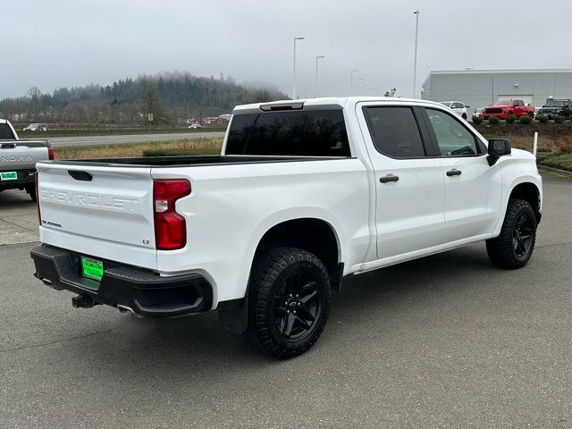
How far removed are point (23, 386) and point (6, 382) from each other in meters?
0.14

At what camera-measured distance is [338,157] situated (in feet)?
14.9

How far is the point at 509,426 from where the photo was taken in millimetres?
3064

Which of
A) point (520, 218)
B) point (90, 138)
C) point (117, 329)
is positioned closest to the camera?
point (117, 329)

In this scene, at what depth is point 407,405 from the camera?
3.31m

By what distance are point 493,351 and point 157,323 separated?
276 centimetres

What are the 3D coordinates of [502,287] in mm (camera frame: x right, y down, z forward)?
(2227, 748, 5660)

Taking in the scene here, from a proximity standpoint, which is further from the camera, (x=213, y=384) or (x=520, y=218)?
(x=520, y=218)

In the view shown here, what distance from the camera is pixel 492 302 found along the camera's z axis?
5184mm

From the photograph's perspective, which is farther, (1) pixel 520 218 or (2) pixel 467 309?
(1) pixel 520 218

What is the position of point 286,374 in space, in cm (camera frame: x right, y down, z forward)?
(0, 109, 377)

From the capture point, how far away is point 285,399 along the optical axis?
341cm

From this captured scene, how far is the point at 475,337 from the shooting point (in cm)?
433

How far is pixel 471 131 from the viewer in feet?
18.5

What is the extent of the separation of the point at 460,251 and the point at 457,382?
395 cm

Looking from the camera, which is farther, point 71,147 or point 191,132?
point 191,132

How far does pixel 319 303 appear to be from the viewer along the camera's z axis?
412 centimetres

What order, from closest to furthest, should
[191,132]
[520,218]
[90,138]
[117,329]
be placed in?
[117,329], [520,218], [90,138], [191,132]

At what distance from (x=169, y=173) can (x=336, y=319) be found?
2.29 meters

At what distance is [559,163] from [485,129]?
41.2ft

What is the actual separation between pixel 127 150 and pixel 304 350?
19.4 metres

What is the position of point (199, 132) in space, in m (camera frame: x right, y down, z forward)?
(-8.68, -8.23, 55.44)

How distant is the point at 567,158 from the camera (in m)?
19.6
